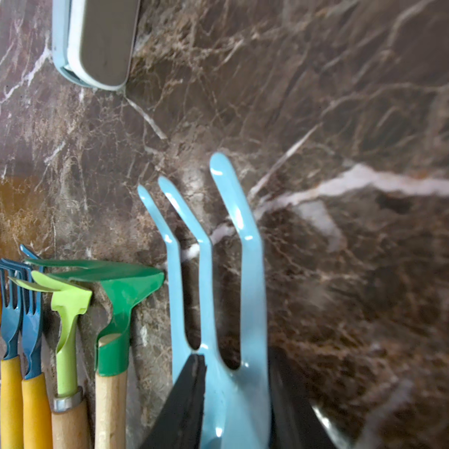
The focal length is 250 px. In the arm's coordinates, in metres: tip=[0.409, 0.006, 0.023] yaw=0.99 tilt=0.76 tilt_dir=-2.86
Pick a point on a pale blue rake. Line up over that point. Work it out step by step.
Pale blue rake: at (238, 400)
Spot straight below the gripper: (242, 370)
Gap right in the image: about 0.000 m
Gap up in the image: about -0.008 m
Image right, in the arm's axes = (cos(yaw), sin(yaw)) = (cos(0.99), sin(0.99)) = (0.549, 0.836)
Image up, in the arm's axes = (-sin(yaw), cos(yaw)) = (-0.836, 0.549)
Move = gap right * image right + gap up * image up = 0.000 * (0.549, 0.836) + (-0.008) * (-0.836, 0.549) = (0.007, -0.004) m
New position = tip + move = (0.409, 0.006) + (0.007, -0.004) = (0.416, 0.002) m
Distance to move = sqrt(0.007^2 + (-0.004)^2) = 0.008 m
Already lined up (within 0.02 m)? 0.008 < 0.02, so yes
